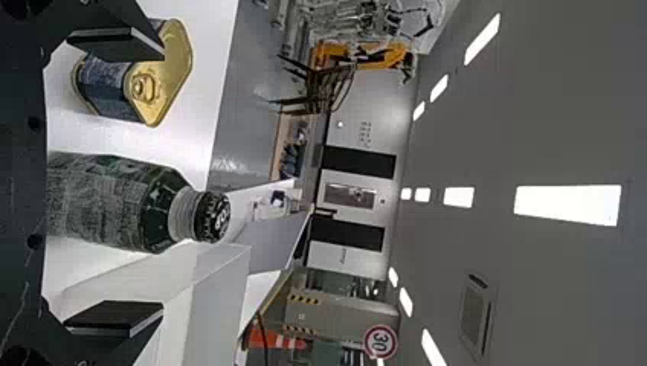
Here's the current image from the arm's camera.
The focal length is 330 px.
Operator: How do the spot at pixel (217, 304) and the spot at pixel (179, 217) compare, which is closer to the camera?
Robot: The spot at pixel (179, 217)
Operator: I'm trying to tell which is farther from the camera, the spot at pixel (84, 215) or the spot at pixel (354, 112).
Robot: The spot at pixel (354, 112)
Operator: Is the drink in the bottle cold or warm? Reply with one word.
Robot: Unknown
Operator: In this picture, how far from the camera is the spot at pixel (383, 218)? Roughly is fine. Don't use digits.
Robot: Seven hundred sixty-seven centimetres
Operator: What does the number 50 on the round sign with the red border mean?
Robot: The round sign actually shows the number 30, not 50, and it looks like a speed limit.
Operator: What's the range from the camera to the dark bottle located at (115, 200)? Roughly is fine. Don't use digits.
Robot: Twenty-two centimetres
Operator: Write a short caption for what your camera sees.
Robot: A sideways view of a bottle and a can on a white surface, with a large industrial-looking room behind them.
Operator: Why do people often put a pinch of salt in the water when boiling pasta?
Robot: Salt seasons the pasta as it cooks, so it tastes less bland.
